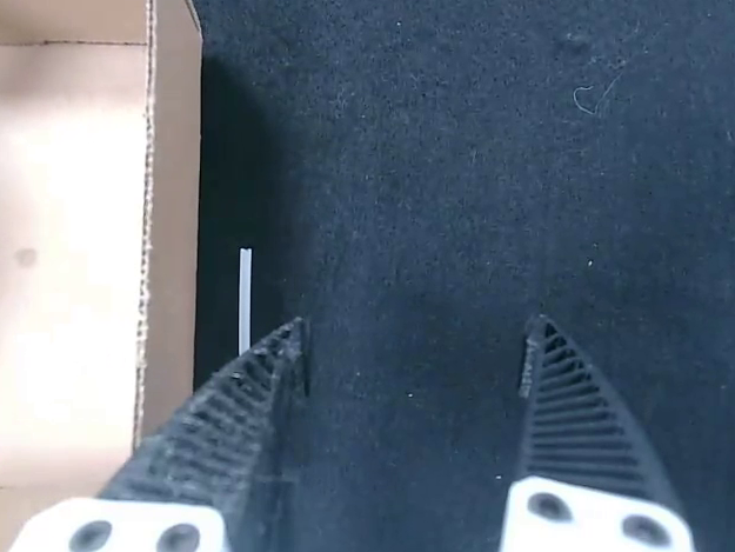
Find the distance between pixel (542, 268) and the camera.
Around 0.185 meters

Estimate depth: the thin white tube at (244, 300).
Around 0.175 meters

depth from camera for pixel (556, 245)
Around 0.187 meters

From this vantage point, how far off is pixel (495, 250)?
Around 0.185 meters

